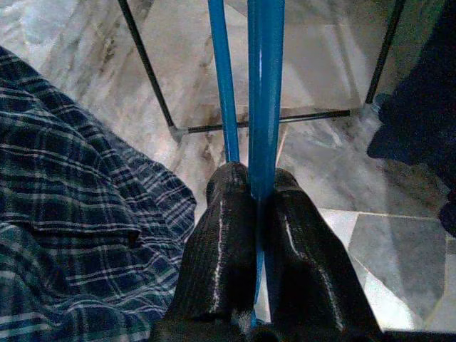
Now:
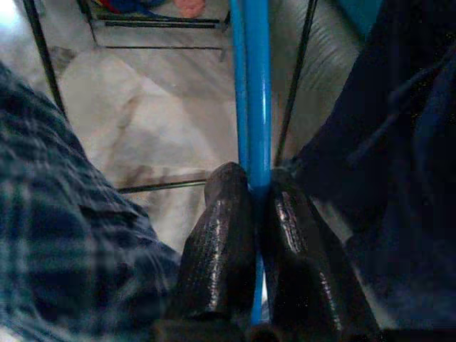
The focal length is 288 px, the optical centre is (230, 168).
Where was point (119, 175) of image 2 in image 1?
[204, 113]
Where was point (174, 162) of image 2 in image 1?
hidden
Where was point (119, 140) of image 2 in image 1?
[201, 78]
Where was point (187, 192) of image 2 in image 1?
hidden
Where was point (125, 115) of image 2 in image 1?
[207, 51]
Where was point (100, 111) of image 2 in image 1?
[183, 49]
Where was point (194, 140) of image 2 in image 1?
hidden
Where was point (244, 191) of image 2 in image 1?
on the gripper
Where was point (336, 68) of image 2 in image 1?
out of view
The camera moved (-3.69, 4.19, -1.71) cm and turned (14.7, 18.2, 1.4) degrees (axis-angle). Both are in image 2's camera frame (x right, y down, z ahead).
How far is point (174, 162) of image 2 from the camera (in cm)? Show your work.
Match in image 1: hidden, so can't triangulate
Estimated depth ≈ 88.9 cm
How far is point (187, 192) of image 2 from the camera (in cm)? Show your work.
Match in image 1: hidden, so can't triangulate
Estimated depth ≈ 85.1 cm
